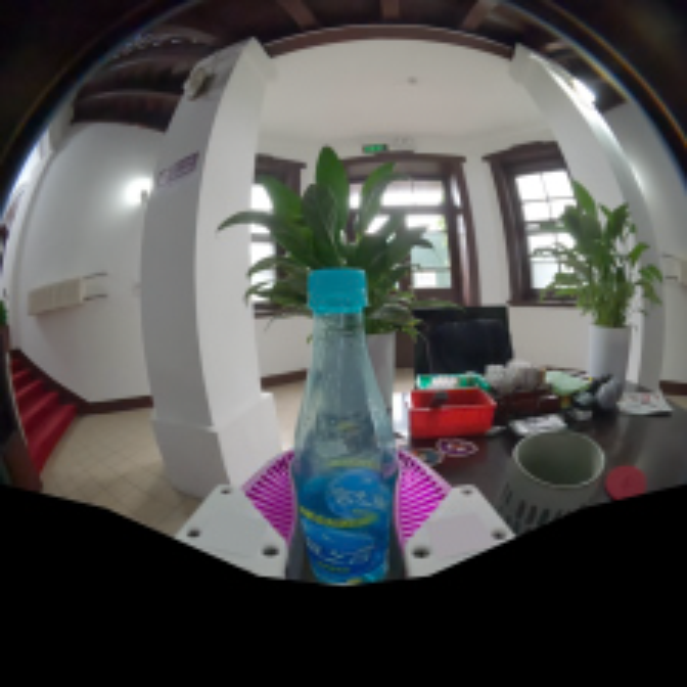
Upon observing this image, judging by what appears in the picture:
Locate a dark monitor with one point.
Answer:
[464,338]

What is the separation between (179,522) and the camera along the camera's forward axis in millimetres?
1102

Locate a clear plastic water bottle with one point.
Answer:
(341, 430)

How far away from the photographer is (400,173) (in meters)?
4.30

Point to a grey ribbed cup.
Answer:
(556, 476)

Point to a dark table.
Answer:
[630,461]

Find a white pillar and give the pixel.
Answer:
(210,262)

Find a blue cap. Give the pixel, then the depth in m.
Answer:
(338, 292), 0.100 m
